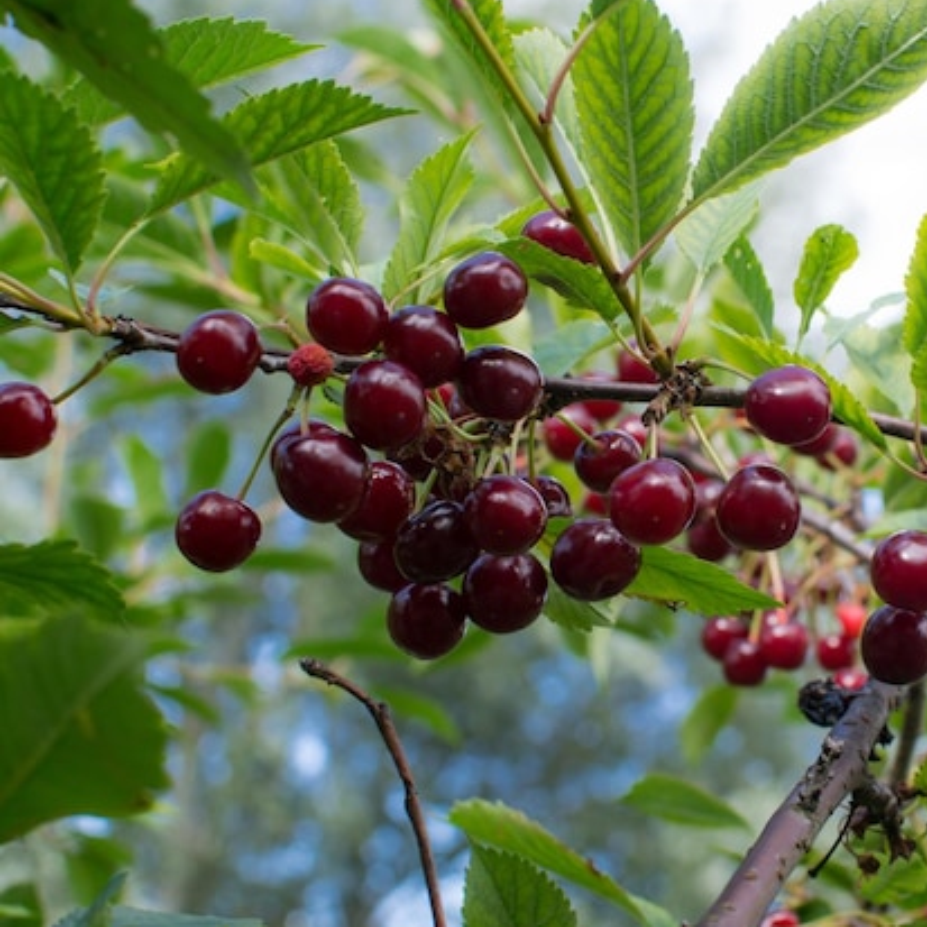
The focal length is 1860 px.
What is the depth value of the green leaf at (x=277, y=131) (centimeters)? The depth is 35.3 cm.
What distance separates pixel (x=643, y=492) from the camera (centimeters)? Roughly 35.9 cm.
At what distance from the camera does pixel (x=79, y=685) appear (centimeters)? The camera is 26.5 cm from pixel (x=79, y=685).
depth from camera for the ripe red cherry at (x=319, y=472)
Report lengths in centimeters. I'd say 35.0 cm.
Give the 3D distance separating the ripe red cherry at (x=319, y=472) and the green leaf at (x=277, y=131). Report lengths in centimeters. Close to 6.5 cm.
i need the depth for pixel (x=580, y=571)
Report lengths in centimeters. It's about 36.9 cm away.
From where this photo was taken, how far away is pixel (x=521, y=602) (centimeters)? Estimated at 37.9 cm.
